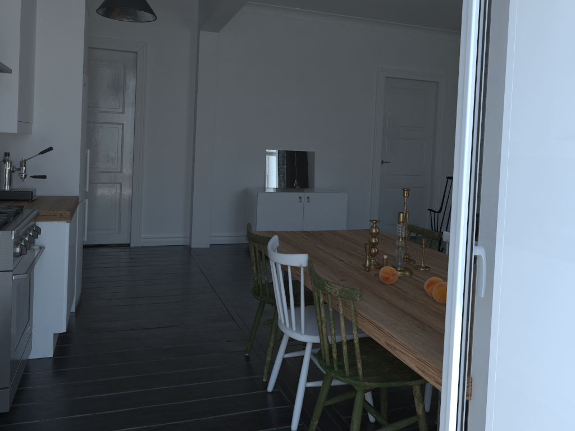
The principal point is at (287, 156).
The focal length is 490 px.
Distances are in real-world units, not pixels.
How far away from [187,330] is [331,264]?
142 centimetres

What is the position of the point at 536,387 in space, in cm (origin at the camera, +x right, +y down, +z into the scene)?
(676, 627, 1342)

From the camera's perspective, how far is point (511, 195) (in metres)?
14.9

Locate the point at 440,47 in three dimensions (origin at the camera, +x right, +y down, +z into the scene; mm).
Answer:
(2285, -1623, 7384)

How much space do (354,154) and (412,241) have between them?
1536mm

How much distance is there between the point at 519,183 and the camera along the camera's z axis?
49.1ft

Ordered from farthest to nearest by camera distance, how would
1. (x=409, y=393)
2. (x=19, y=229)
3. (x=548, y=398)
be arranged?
(x=548, y=398), (x=409, y=393), (x=19, y=229)

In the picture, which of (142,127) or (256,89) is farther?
(256,89)

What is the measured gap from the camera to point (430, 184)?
295 inches

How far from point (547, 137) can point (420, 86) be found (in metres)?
9.65

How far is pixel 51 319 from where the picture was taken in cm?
295

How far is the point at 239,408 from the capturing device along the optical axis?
2.49 metres

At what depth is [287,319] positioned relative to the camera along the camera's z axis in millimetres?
2412

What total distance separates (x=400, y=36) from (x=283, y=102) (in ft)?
6.68

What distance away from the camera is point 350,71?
6.90 metres

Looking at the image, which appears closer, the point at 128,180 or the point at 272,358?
the point at 272,358

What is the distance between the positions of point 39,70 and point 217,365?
2.41 metres

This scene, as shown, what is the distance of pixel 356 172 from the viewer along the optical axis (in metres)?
7.00

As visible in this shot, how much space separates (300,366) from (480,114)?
1365cm

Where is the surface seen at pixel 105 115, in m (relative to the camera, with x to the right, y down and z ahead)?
(-2.18, -0.49, 5.90)

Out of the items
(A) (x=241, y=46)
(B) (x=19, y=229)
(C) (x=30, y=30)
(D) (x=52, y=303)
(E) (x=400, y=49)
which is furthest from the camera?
(E) (x=400, y=49)

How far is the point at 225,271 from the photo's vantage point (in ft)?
16.6

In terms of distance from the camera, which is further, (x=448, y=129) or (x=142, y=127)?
(x=448, y=129)
